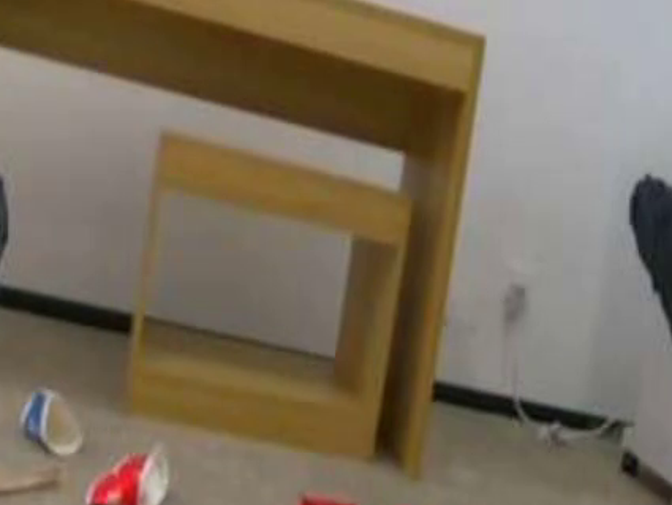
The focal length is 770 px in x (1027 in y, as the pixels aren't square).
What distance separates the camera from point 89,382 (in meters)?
1.742

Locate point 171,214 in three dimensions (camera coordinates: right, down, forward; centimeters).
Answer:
(-47.8, -8.1, 219.2)

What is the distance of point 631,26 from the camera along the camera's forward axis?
247.3 centimetres

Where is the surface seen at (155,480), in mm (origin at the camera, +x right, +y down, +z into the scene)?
(-307, 290, 1290)

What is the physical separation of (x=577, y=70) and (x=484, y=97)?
0.312 metres

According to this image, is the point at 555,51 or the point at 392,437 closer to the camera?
the point at 392,437

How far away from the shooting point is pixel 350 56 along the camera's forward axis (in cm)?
165.7

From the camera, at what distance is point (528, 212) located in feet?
8.024

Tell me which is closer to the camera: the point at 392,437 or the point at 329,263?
the point at 392,437

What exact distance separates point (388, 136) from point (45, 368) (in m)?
0.965

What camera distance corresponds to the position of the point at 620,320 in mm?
2551

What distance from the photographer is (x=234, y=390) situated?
1.681 metres

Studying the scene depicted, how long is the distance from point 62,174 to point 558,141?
150.5 cm

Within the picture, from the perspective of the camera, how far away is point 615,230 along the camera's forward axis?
2.515m

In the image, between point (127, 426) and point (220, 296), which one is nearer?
point (127, 426)

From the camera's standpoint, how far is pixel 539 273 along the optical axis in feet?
8.111

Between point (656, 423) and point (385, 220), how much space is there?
3.199 ft

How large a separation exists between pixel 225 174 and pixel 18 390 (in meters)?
0.560

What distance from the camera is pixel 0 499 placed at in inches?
46.28

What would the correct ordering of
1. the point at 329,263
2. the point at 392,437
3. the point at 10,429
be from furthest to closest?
the point at 329,263 → the point at 392,437 → the point at 10,429

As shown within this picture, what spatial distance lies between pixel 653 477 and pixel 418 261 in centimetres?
89.5

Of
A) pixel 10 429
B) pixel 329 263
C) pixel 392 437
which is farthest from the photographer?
pixel 329 263

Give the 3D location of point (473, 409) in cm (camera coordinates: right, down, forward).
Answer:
(42.1, 36.4, 245.4)
